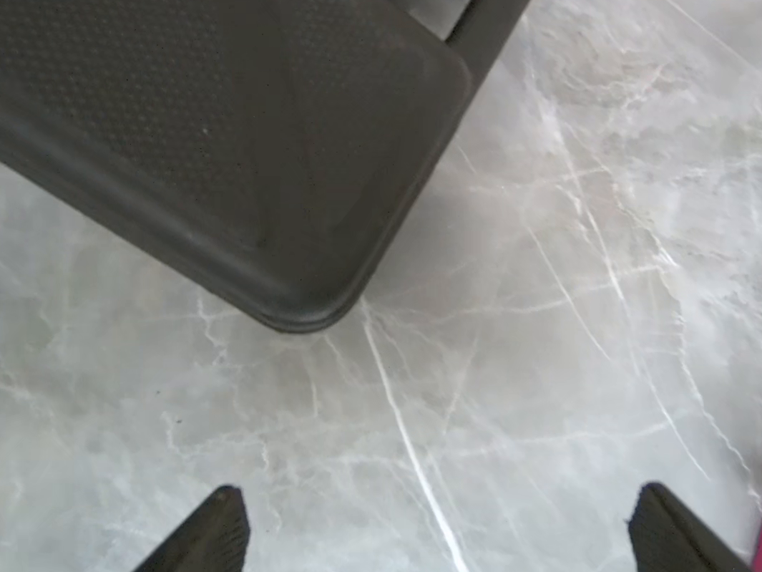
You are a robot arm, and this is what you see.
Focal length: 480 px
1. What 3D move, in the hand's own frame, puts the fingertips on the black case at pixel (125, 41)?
Left: 5.8 centimetres, up: 7.9 centimetres and forward: 3.3 centimetres
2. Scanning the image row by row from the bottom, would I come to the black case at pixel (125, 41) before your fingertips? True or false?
False
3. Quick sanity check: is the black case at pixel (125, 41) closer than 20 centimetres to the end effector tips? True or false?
True
